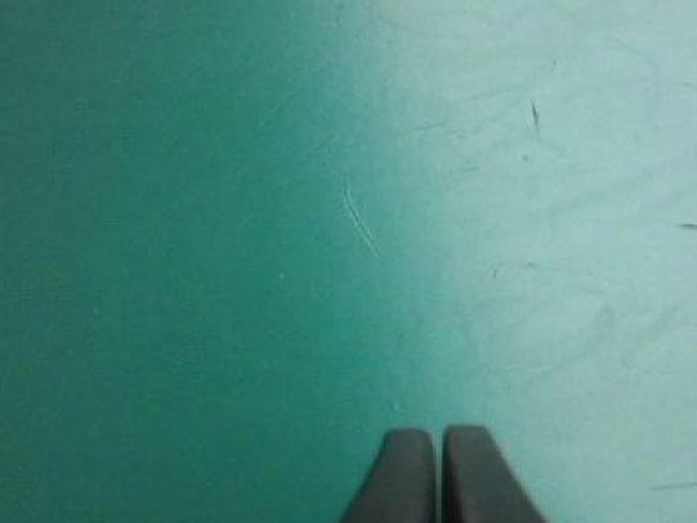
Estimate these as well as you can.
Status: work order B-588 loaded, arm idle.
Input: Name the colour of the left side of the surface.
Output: Teal green
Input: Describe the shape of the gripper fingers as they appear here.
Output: Each finger has a blunt, flat tip and widens towards the bottom of the view, with one side slanted.
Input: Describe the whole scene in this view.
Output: A smooth green surface fills the view, with a pale glare across the right side and a scattering of scratches and scuff marks. Two dark gripper fingers reach in from the bottom edge, close together. No loose objects are lying on the surface.
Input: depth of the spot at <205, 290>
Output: About 23.4 cm.
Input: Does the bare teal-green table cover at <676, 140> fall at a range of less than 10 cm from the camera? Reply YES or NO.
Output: NO.
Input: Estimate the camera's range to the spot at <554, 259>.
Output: About 22.0 cm.
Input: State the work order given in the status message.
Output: B-588
